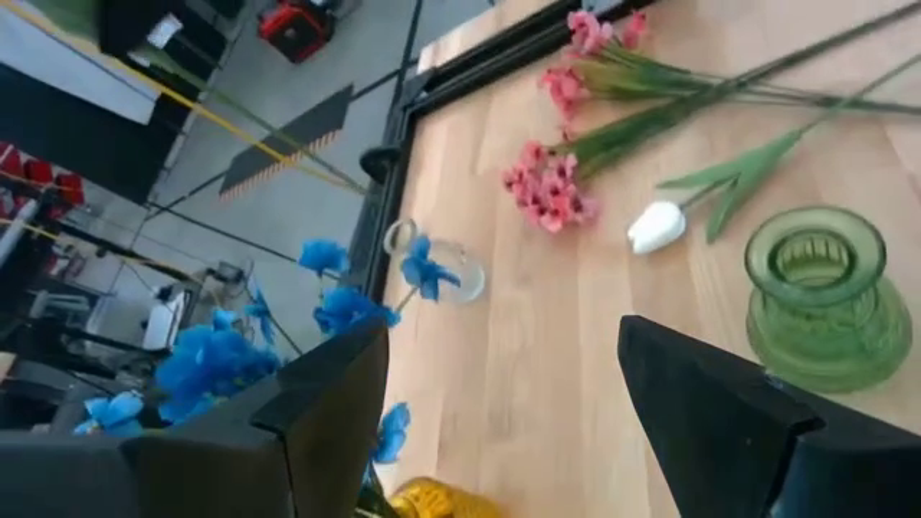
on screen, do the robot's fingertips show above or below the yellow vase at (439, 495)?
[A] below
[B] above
B
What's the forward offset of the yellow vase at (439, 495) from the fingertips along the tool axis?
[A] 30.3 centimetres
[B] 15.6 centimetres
B
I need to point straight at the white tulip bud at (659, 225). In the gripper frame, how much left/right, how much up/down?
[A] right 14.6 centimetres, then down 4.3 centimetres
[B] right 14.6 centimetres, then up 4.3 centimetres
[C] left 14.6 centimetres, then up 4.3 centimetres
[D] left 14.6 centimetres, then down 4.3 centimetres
A
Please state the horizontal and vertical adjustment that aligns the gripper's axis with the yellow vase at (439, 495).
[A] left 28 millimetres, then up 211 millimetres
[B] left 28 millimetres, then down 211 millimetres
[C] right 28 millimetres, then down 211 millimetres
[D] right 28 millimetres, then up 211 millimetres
B
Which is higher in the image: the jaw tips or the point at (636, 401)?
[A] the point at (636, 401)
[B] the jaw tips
B
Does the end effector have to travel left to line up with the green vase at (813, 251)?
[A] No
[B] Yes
A
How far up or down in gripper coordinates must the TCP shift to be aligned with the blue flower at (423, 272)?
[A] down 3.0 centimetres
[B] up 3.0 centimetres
A
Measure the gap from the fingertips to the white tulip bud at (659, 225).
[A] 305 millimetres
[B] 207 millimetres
A
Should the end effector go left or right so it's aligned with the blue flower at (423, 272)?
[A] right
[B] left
B
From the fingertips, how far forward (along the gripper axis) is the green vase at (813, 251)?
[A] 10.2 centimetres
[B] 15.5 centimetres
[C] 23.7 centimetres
A
